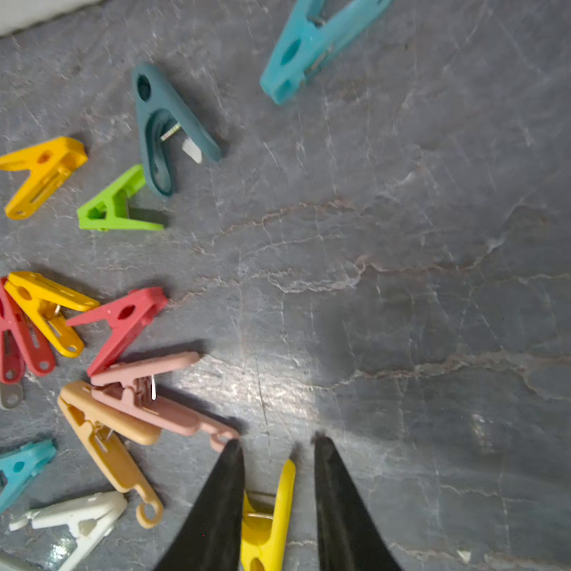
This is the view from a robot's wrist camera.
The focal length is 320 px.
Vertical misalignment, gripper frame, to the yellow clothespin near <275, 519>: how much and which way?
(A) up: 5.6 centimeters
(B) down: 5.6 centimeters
B

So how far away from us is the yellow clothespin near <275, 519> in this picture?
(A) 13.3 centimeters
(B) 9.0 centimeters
A

